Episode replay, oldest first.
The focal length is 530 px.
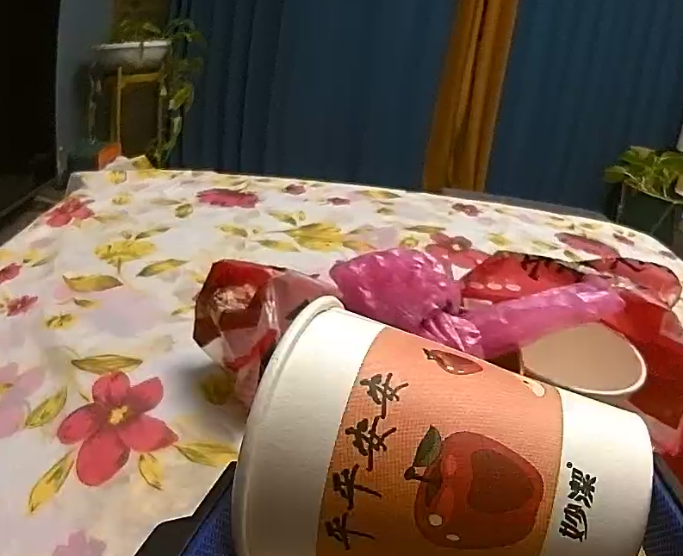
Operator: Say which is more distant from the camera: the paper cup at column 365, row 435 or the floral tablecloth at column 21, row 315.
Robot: floral tablecloth
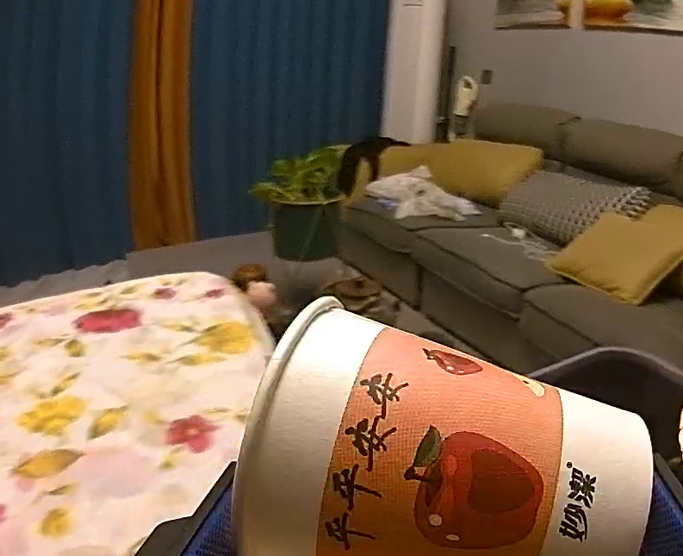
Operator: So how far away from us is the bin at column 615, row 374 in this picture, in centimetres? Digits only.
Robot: 34.2
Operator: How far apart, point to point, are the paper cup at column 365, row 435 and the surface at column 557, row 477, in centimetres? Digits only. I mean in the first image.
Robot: 3.7
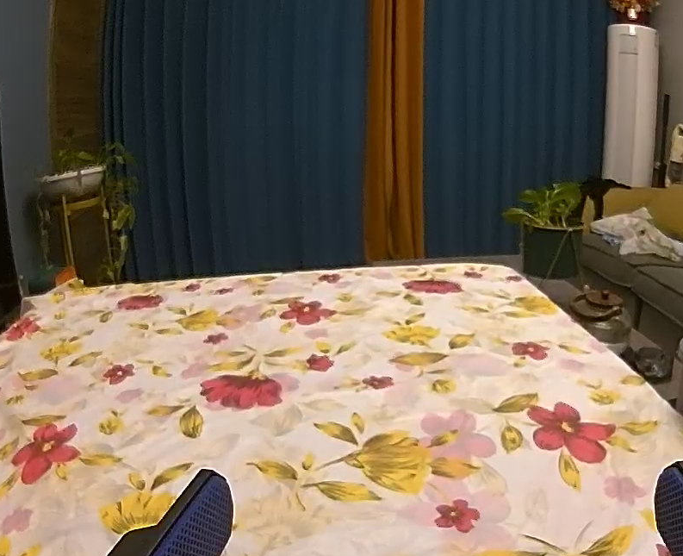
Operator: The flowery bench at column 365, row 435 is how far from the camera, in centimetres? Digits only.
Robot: 38.8
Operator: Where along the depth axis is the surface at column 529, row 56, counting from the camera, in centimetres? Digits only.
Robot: 306.9
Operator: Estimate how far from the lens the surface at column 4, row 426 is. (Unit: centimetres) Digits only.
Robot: 41.5
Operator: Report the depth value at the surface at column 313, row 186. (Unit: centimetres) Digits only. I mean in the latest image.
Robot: 324.1
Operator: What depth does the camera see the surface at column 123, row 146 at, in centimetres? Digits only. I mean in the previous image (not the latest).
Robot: 277.3
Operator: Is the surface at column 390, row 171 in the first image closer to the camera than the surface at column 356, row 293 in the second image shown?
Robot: No.
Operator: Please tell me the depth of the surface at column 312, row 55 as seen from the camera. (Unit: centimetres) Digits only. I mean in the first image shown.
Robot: 286.7
